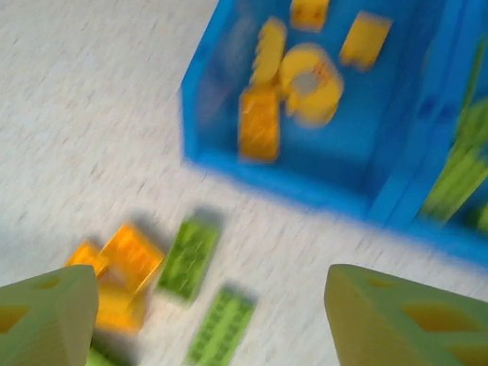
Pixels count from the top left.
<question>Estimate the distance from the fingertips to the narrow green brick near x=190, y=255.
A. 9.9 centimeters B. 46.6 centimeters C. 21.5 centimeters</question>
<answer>C</answer>
